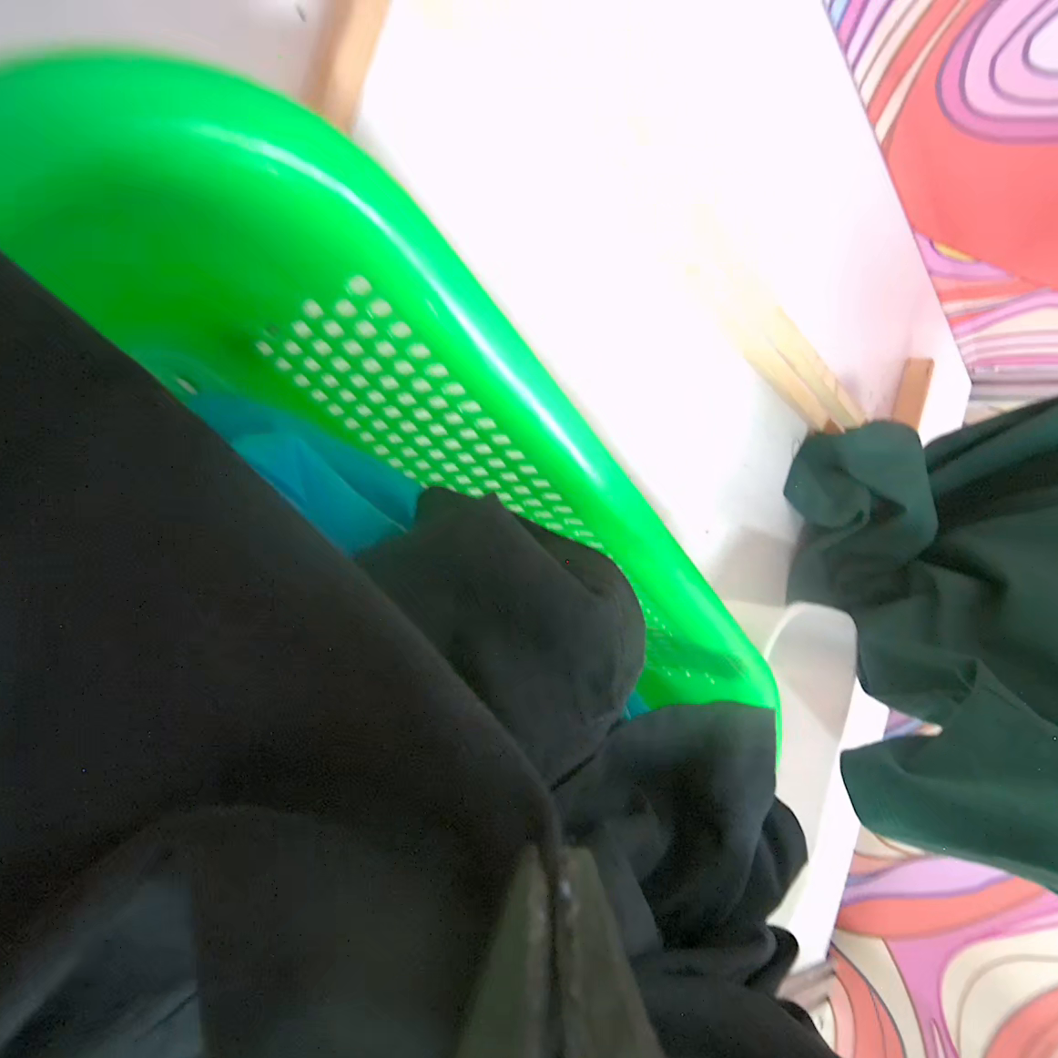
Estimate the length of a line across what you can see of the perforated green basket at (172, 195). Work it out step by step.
True span ≈ 31.2 cm
Edges: (11, 63), (773, 680)
Span in the image = √((773 − 11)² + (680 − 63)²) = 980 px
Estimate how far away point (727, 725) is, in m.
0.255
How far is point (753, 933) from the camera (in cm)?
26.9
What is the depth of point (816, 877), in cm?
67.0
